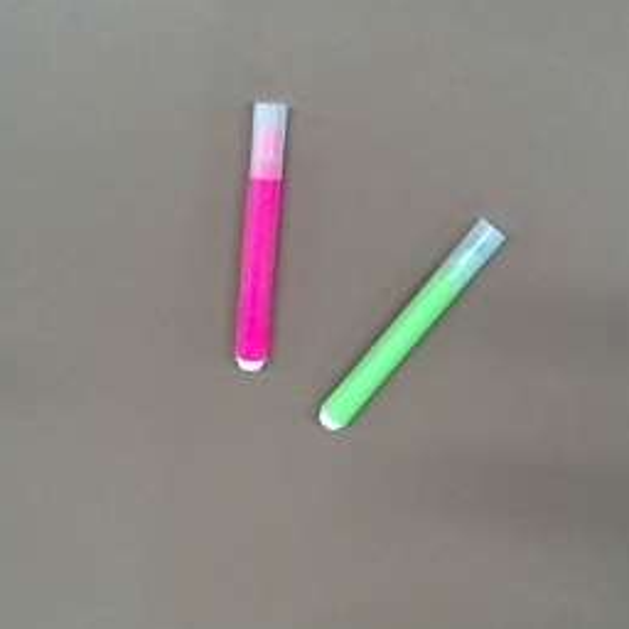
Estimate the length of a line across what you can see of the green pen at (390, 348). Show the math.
Actual size ≈ 13.2 cm
Opposite edges: (325, 426), (495, 226)
Size in pixels = √((495 − 325)² + (426 − 226)²) = 262 px
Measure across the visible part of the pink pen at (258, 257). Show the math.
Actual size ≈ 13.0 cm
Opposite edges: (251, 370), (269, 105)
Size in pixels = √((269 − 251)² + (370 − 105)²) = 266 px
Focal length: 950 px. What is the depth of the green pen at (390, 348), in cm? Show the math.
Distance = focal length × actual size ÷ size in pixels = 950 × 13.2 ÷ 262 = 47.9 cm
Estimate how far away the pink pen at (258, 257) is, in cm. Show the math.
Distance = focal length × actual size ÷ size in pixels = 950 × 13.0 ÷ 266 = 46.4 cm
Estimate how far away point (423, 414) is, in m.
0.501
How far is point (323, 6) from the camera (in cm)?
44.4
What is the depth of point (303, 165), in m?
0.465
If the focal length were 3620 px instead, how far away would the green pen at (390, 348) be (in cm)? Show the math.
Distance = focal length × actual size ÷ size in pixels = 3620 × 13.2 ÷ 262 = 182.4 cm
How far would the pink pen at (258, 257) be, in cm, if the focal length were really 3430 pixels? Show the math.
Distance = focal length × actual size ÷ size in pixels = 3430 × 13.0 ÷ 266 = 167.6 cm
